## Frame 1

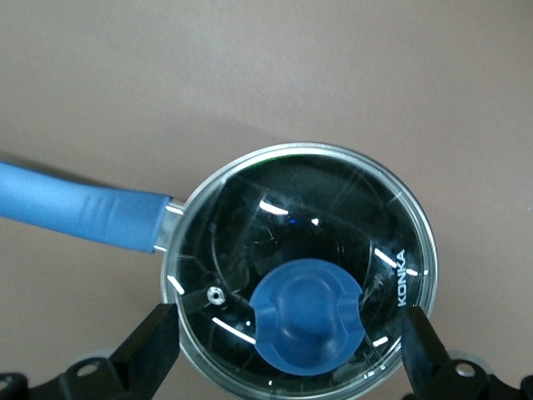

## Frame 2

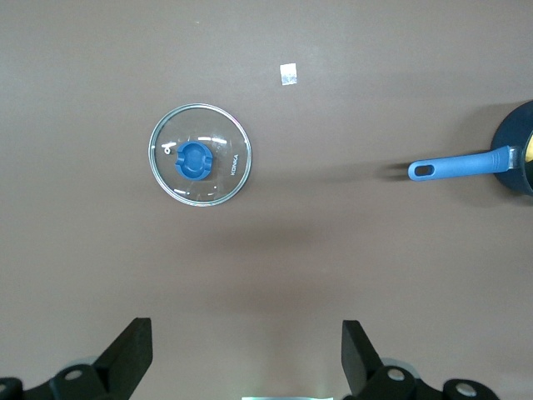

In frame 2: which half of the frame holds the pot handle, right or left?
right
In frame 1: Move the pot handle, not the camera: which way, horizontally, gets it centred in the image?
right
